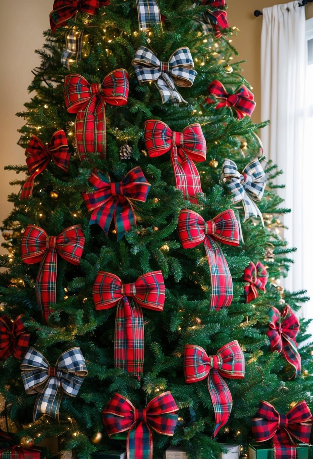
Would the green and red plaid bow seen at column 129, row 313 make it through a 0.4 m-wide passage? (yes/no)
yes
